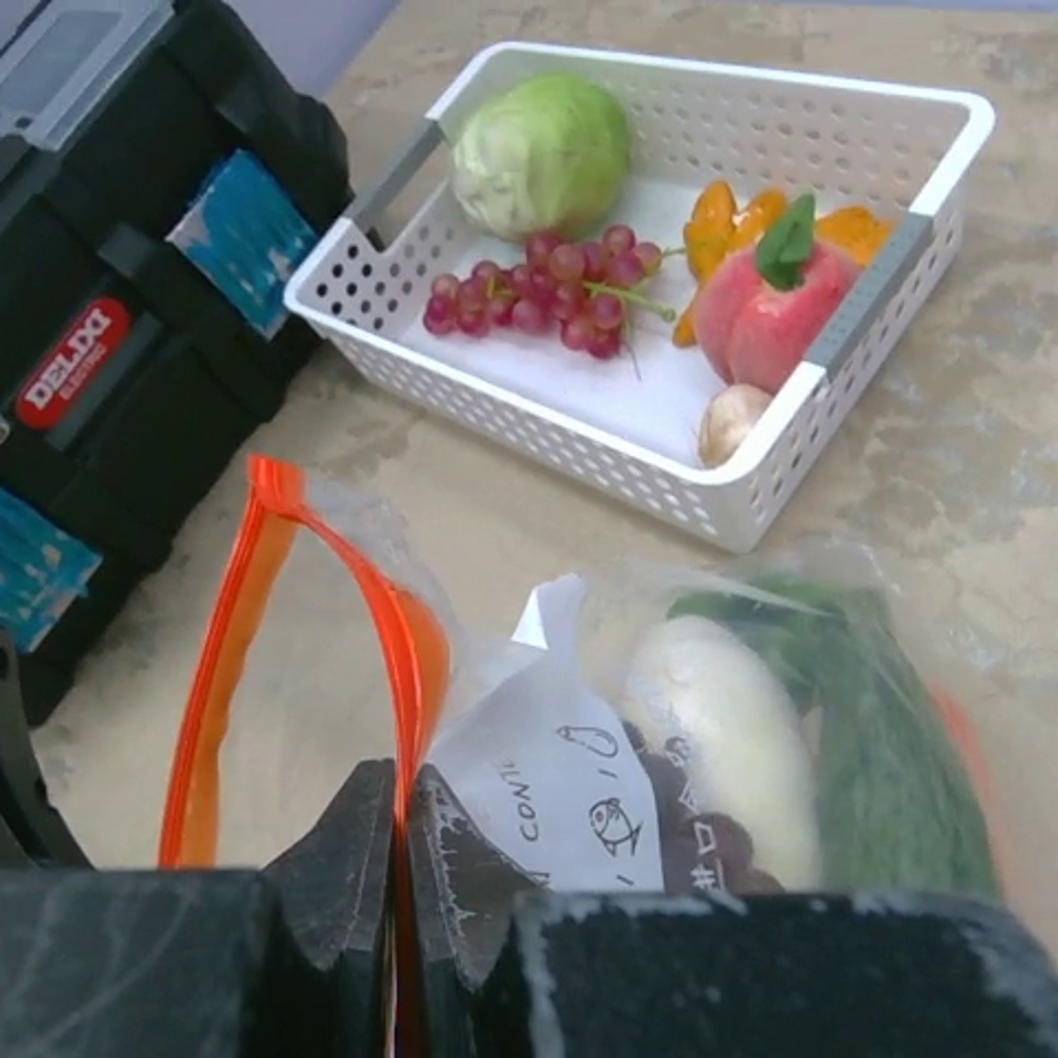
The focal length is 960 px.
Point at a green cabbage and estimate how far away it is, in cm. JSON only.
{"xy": [543, 144], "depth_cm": 49.1}
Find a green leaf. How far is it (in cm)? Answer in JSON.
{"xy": [783, 252], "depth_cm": 40.7}
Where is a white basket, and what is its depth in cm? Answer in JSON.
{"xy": [860, 142], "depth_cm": 44.2}
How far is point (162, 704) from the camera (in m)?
0.550
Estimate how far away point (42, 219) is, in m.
0.471
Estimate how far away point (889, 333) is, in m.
0.434
